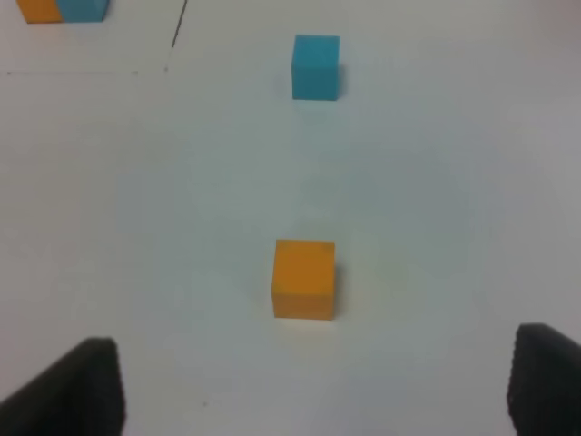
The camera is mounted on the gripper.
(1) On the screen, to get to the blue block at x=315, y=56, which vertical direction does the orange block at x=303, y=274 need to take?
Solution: Up
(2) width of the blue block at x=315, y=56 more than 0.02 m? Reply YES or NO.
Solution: YES
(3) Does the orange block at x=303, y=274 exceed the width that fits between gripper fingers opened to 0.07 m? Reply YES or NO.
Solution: NO
